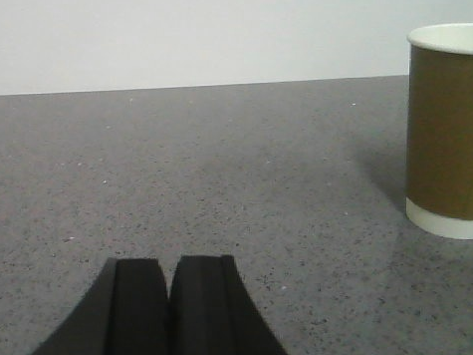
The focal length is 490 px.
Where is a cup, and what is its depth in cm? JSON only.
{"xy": [453, 97], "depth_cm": 29.9}
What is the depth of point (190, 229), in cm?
36.4
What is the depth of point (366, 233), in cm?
34.9
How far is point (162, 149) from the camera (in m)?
0.520
